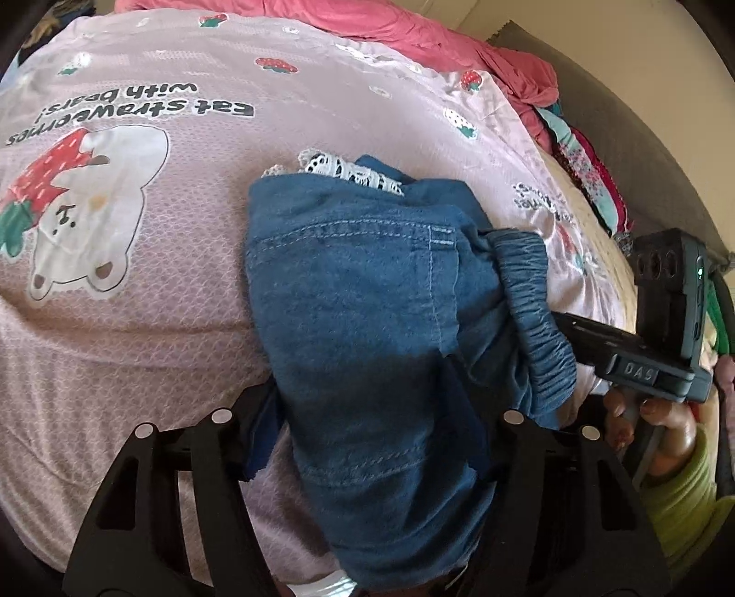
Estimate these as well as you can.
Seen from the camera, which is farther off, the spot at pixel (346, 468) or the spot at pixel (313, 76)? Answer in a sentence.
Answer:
Between the spot at pixel (313, 76) and the spot at pixel (346, 468), the one that lies farther from the camera is the spot at pixel (313, 76).
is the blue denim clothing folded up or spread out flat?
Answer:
it's folded up into a bundle.
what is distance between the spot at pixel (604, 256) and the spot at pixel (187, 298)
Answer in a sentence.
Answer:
The distance from the spot at pixel (604, 256) to the spot at pixel (187, 298) is 0.814 m.
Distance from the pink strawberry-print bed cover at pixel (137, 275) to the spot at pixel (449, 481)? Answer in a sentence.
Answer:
Between the spot at pixel (449, 481) and the pink strawberry-print bed cover at pixel (137, 275), the distance is 0.158 m.
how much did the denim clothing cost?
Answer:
i can't tell the price from the photo.
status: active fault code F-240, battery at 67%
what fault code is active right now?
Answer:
the active fault code is F-240.
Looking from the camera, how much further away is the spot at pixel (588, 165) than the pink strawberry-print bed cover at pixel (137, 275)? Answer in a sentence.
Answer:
The front-to-back separation from the pink strawberry-print bed cover at pixel (137, 275) back to the spot at pixel (588, 165) is 0.712 m.
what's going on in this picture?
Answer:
a black gripper is at a folded piece of blue denim clothing on a pale pink bed cover with bears and strawberries, and a hand is holding another black device on the right.
